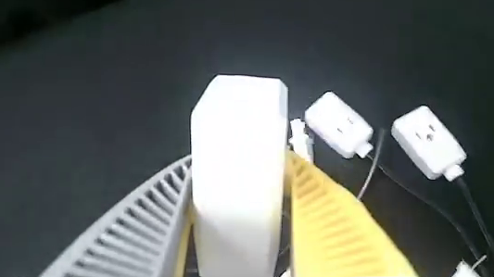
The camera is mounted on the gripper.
the white plug at 421,134 est. width (cm): 3.3
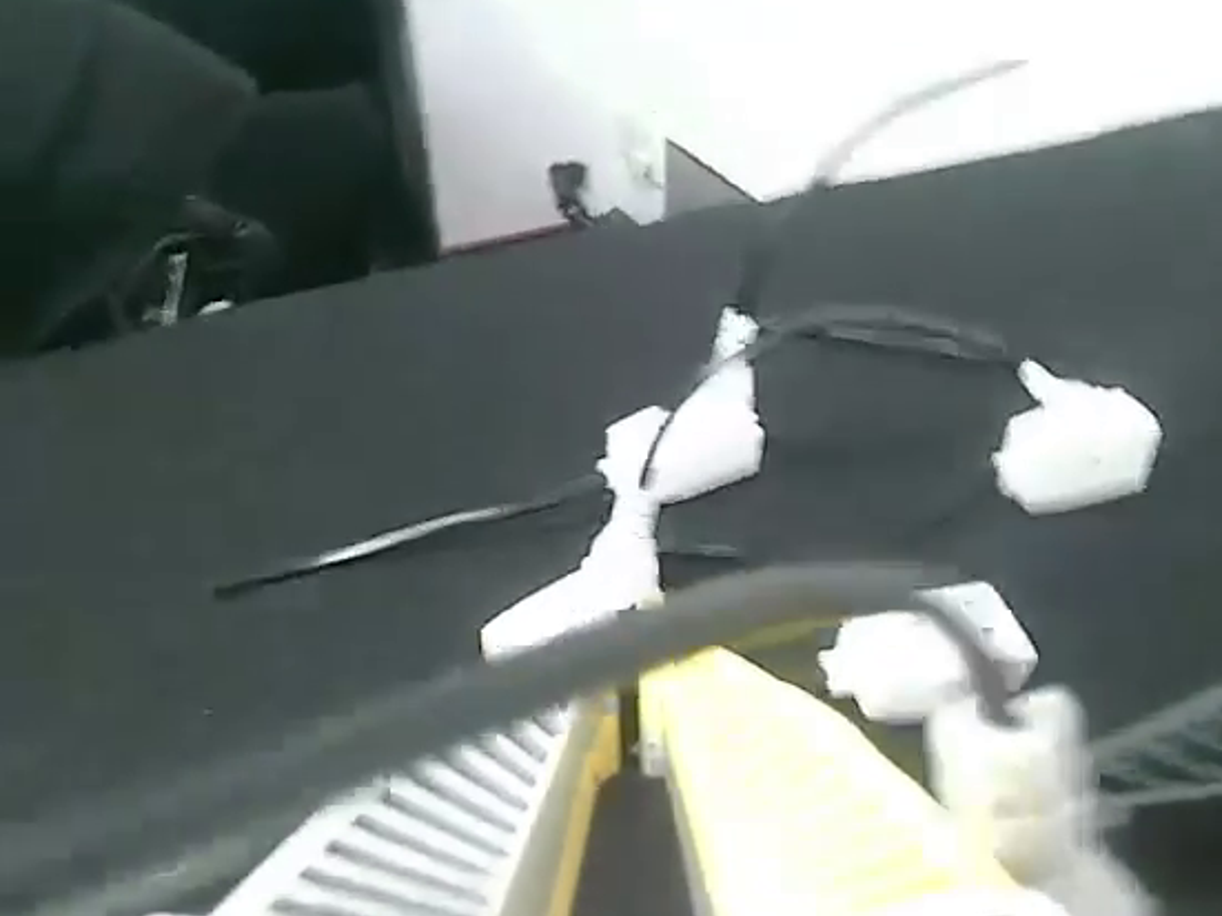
the small white plug at 1076,451 est. width (cm): 5.4
